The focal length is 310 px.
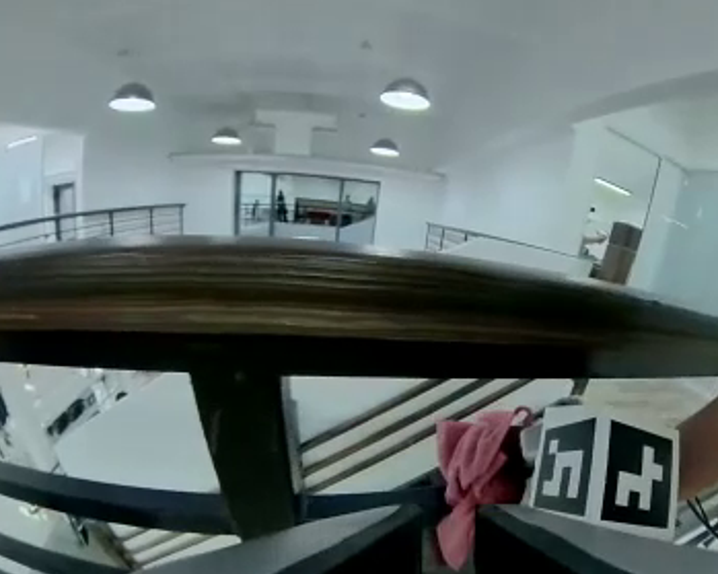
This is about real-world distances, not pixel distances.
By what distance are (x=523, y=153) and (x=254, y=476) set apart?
14.209ft

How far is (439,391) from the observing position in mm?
1945

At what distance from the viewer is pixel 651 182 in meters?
2.62

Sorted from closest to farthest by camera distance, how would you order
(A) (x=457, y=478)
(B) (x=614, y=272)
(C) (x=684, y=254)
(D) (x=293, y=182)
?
(A) (x=457, y=478) → (B) (x=614, y=272) → (C) (x=684, y=254) → (D) (x=293, y=182)

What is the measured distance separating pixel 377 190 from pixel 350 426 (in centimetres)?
682.6

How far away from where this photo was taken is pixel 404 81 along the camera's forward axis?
125.00 inches

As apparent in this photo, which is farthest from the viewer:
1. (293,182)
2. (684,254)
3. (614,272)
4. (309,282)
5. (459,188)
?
(293,182)

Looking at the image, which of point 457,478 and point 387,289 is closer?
point 387,289

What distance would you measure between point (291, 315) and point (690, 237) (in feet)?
14.36

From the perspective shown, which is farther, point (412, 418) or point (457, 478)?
point (412, 418)

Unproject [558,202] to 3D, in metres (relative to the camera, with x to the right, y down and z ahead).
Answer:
(1.926, -0.945, 2.721)

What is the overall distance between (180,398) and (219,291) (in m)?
2.29

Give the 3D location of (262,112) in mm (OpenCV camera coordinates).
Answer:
(-1943, -3317, 5958)

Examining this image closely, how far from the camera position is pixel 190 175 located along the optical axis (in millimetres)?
7676

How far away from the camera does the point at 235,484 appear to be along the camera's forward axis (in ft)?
0.70

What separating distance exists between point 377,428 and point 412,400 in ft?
1.07

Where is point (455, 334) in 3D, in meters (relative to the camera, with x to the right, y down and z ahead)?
(0.058, 0.028, 0.182)

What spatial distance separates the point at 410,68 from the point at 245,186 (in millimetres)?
4987

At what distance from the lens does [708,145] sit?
2.09 m

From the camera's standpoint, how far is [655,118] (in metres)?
2.31

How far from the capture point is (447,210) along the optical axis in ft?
21.68

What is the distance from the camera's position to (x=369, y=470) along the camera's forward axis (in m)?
2.06

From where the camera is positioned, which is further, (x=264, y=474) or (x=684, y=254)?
(x=684, y=254)
